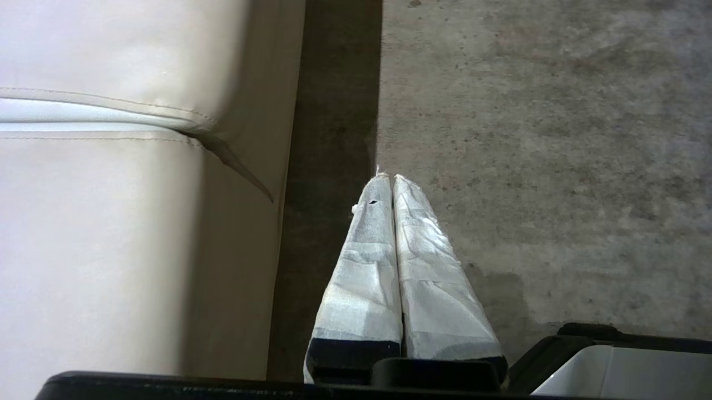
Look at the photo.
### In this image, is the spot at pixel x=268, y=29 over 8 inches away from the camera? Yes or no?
Yes

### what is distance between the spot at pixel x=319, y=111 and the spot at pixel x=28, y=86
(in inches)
19.5 inches

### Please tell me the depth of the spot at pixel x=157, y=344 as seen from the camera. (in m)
0.218 meters

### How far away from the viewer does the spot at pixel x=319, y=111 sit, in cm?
71.7 centimeters

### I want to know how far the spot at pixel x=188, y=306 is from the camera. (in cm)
23.5 centimeters

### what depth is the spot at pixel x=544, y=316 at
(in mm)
621 millimeters

